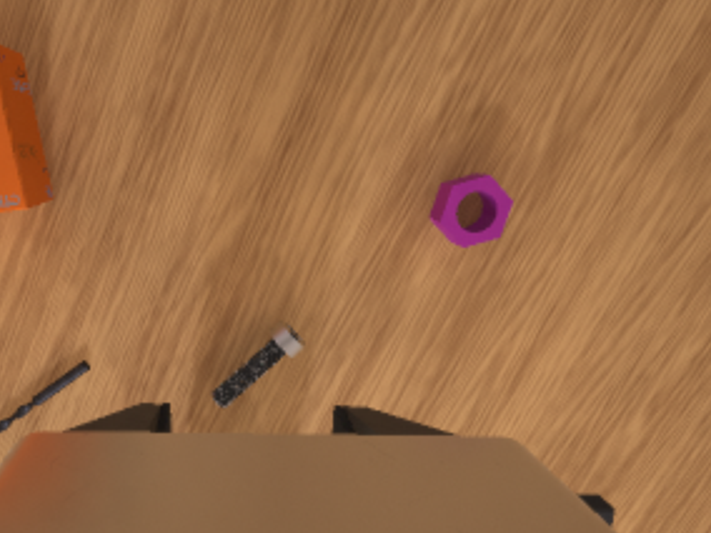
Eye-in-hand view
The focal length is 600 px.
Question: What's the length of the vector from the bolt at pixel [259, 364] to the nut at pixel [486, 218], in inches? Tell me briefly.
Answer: Somewhere around 4.4 inches.

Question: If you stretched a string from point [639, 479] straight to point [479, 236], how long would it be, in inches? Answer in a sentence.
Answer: They're about 6.1 inches apart.

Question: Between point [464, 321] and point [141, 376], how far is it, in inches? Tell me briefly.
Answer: Close to 5.7 inches.

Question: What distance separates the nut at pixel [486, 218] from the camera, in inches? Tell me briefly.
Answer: Roughly 10.5 inches.

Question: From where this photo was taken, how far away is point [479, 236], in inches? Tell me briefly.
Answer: Around 10.2 inches.

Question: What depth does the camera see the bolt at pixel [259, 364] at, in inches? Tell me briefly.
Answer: Somewhere near 9.9 inches.

